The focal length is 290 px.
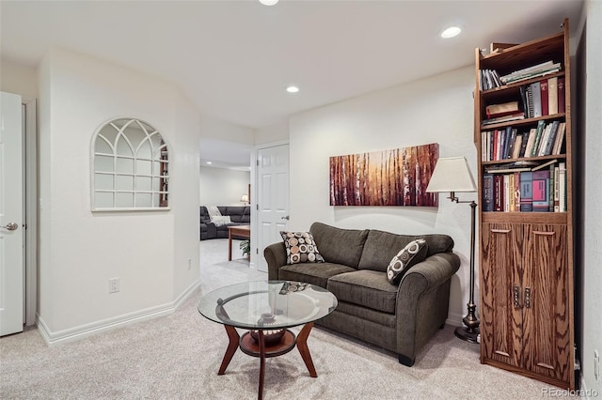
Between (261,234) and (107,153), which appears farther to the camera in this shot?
(261,234)

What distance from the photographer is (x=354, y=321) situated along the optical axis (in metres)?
2.23

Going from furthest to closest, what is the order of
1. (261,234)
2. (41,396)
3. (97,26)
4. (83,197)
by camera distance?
1. (261,234)
2. (83,197)
3. (97,26)
4. (41,396)

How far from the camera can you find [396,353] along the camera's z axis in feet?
6.86

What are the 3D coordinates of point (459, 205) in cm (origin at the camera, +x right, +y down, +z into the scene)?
(141, 5, 259)

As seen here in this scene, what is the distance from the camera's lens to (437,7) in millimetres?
1790

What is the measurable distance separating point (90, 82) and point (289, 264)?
2329 millimetres

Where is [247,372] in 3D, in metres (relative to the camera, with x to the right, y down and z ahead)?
(-0.34, 1.10, 1.86)

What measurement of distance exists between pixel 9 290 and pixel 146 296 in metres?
1.01

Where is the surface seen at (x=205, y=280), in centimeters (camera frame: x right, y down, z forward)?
(-133, 112, 407)

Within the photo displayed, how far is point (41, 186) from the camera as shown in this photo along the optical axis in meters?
2.43

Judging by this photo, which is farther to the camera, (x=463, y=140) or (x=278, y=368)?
(x=463, y=140)

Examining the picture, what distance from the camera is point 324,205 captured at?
3.62 m

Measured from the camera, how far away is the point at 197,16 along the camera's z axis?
187 cm

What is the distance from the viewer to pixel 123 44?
2.22 m

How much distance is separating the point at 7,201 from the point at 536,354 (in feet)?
13.0

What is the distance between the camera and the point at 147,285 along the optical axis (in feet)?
9.00

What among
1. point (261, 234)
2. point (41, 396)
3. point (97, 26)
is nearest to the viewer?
point (41, 396)

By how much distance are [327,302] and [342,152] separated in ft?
6.56

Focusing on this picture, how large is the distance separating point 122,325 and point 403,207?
2.82 metres

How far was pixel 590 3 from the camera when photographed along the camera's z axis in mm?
1534

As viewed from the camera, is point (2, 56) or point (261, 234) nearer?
point (2, 56)

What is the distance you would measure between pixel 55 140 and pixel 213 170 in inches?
295
